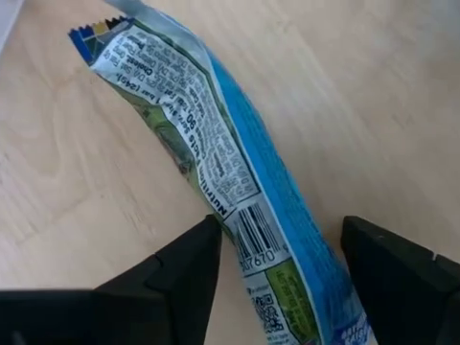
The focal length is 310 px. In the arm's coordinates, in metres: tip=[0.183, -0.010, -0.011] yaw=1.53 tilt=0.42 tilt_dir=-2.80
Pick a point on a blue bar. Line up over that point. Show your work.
Blue bar: pixel (223, 182)
Spot straight below the gripper: (284, 226)
Gap right in the picture ~ -0.015 m
Gap up in the picture ~ 0.015 m
Picture right, in the arm's axes = (cos(yaw), sin(yaw)) = (cos(1.53), sin(1.53)) = (0.041, 0.999)
Picture up, in the arm's axes = (-sin(yaw), cos(yaw)) = (-0.999, 0.041)
Move = gap right * picture right + gap up * picture up = -0.015 * (0.041, 0.999) + 0.015 * (-0.999, 0.041) = (-0.016, -0.014) m
Target = tip + move = (0.183, -0.010) + (-0.016, -0.014) = (0.167, -0.024) m
Length of the move = sqrt((-0.016)**2 + (-0.014)**2) = 0.021 m
Lined up already (within 0.02 m)? 0.021 >= 0.02, so no
